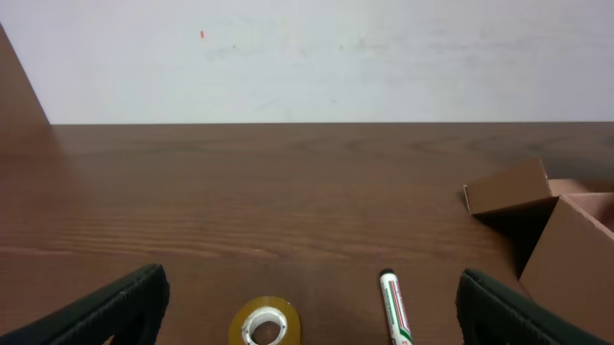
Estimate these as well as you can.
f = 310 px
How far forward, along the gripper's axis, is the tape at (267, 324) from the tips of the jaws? ~0.105 meters.
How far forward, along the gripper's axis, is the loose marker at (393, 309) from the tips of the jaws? ~0.108 meters.
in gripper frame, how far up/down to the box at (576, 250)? 0.072 meters down.
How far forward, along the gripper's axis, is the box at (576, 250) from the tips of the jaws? ~0.100 meters.
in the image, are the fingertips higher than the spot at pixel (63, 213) No.
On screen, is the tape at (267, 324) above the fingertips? No.
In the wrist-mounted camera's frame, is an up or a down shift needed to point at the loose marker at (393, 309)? Down.
